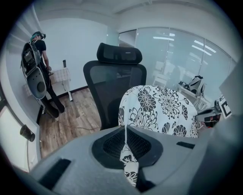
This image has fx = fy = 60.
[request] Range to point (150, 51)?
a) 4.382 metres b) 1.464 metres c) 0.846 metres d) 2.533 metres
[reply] b)
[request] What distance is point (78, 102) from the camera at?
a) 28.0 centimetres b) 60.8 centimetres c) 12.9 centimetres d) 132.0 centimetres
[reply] d)
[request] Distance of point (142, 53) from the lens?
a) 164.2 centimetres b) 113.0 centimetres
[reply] a)
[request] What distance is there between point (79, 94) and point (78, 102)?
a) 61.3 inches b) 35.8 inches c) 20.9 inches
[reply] c)
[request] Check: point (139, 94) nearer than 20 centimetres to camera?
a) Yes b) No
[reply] a)
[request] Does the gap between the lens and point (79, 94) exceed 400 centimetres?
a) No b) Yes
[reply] a)
